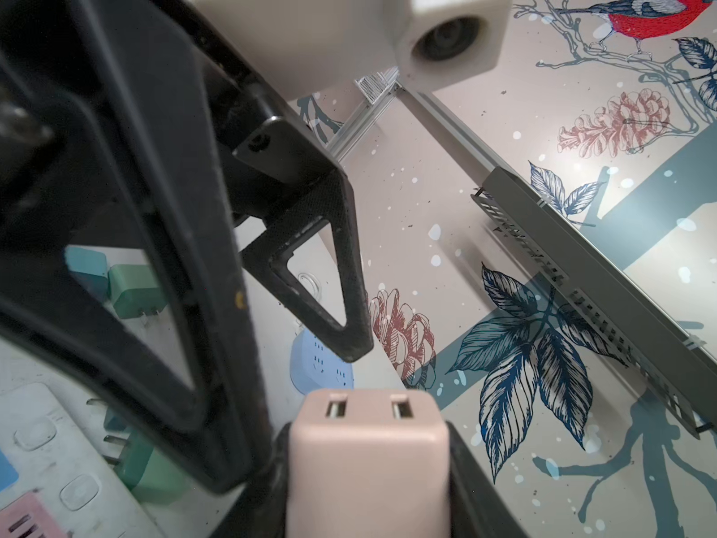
Which sits closer to the camera, the spot at (339, 488) or the spot at (272, 112), in this frame?
Answer: the spot at (339, 488)
Does the spot at (314, 376) fall at a range of less than 90 cm from the camera?
Answer: yes
Estimate the real-world distance between the spot at (339, 488) and the spot at (598, 506). In centimetres, please.
Answer: 64.1 cm
distance from camera to the spot at (598, 506)? In centimetres, please.
Answer: 47.5 cm
